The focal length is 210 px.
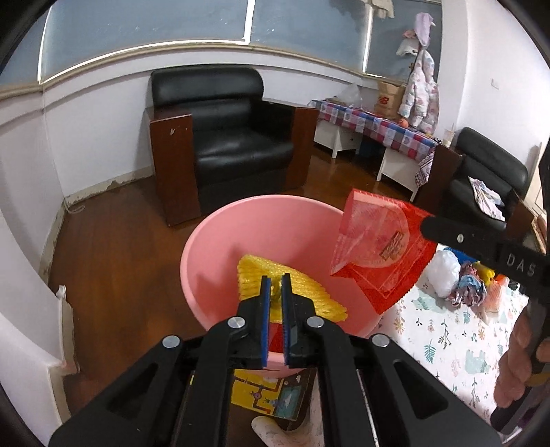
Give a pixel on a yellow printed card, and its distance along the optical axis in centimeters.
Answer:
[271, 395], 27.9 centimeters

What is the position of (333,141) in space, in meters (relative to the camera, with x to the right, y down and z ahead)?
(0.561, -0.836, 1.910)

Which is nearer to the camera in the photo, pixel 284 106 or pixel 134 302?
pixel 134 302

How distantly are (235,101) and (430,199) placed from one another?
1558mm

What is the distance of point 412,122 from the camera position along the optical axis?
1456 millimetres

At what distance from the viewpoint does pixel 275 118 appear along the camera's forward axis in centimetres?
114.2

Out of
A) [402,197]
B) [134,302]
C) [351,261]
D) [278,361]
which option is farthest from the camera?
[402,197]

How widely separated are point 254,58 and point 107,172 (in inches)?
55.90

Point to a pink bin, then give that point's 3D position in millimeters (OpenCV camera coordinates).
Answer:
(219, 240), at (-74, 18, 271)

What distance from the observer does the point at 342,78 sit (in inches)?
72.88

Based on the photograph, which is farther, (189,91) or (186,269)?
(189,91)

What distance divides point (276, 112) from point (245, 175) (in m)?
0.448

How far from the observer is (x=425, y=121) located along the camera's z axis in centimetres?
142.6

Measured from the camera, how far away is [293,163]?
1.218 meters

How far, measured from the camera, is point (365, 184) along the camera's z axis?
5.264ft

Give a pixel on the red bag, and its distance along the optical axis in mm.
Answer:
(382, 248), 168 mm

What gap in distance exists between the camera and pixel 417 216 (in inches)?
5.84

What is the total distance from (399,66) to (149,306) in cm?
290.3

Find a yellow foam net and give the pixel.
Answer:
(309, 292)

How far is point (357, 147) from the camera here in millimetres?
2102

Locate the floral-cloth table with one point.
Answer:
(447, 344)

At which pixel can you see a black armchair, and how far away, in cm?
[223, 137], 107.9 cm

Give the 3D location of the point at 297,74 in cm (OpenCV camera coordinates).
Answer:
(20.2, -141.1, 158.8)
